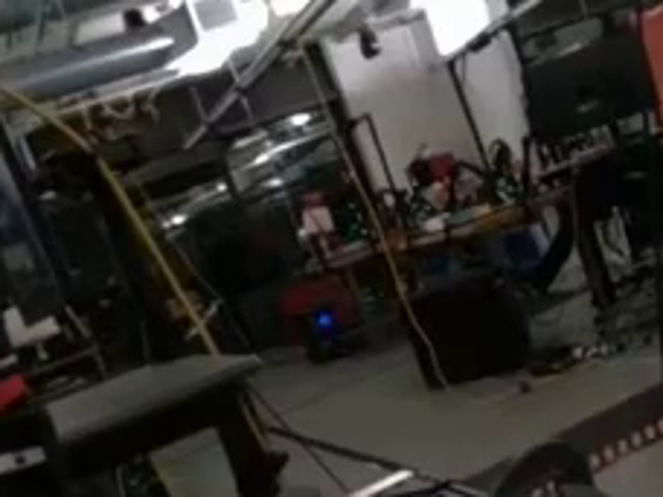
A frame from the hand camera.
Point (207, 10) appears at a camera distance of 548.7 cm.
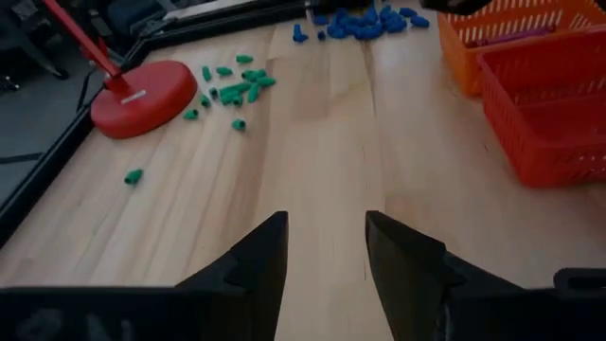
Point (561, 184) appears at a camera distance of 21.5 cm.
